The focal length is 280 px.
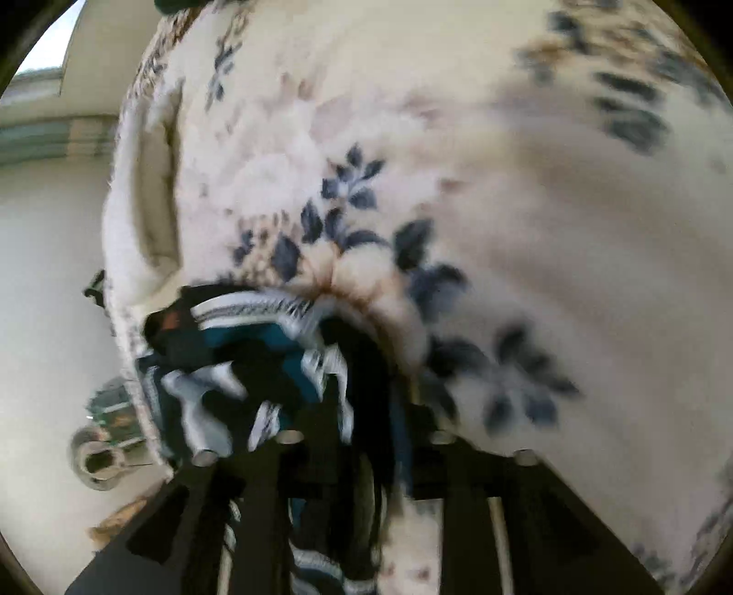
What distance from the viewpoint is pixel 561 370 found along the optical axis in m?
0.099

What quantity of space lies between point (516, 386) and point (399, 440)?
0.060 meters

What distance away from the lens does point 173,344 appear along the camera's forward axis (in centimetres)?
24.8

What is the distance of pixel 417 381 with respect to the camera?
0.451 feet

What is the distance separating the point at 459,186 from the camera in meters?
0.110

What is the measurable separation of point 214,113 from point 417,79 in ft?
0.651

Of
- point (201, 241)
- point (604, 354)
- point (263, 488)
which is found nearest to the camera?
point (263, 488)

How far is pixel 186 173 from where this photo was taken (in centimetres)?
23.2

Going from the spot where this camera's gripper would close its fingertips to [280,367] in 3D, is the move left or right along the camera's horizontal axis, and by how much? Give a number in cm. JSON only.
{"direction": "left", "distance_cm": 5.7}

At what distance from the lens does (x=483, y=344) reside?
4.61 inches

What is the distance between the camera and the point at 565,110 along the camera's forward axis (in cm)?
7.5

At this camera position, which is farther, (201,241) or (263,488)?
(201,241)

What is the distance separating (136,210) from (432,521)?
0.385 m

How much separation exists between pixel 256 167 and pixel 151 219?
0.170 metres

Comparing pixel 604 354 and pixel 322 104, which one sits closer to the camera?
pixel 604 354

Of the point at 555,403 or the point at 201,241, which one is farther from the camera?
the point at 201,241

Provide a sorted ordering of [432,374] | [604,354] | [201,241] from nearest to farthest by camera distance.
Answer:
1. [604,354]
2. [432,374]
3. [201,241]

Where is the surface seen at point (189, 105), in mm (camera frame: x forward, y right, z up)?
(216, -200, 222)

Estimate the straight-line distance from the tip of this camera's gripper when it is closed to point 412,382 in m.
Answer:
0.022

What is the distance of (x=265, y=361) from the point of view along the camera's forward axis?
17.9cm

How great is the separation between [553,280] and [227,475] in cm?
12.9

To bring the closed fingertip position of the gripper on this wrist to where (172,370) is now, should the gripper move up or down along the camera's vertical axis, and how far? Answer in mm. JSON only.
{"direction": "down", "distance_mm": 37}

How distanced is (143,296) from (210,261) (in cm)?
16.2

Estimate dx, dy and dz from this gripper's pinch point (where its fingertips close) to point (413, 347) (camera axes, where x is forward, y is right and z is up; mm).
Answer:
(6, 20, 17)

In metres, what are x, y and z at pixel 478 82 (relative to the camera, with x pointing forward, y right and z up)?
(0.091, 0.047, 0.097)

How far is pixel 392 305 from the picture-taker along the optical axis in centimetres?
13.8

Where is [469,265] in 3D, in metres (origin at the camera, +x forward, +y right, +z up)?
(0.115, 0.042, 0.016)
